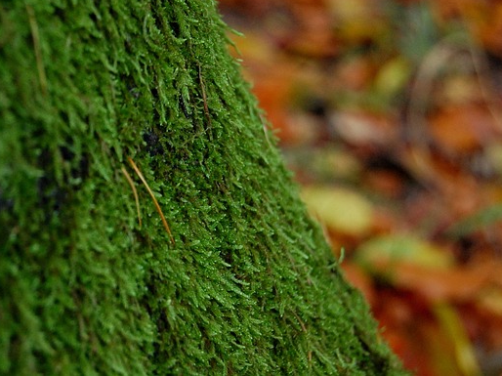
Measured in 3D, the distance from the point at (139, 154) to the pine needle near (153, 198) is 20 millimeters.
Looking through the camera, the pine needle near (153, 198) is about 384 millimeters away.
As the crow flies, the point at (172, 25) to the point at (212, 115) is 47 millimeters.
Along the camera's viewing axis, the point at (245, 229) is 427 millimeters out.
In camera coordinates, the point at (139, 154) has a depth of 382 millimeters.
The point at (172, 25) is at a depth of 397 millimeters.
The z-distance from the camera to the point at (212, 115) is 415 millimeters.
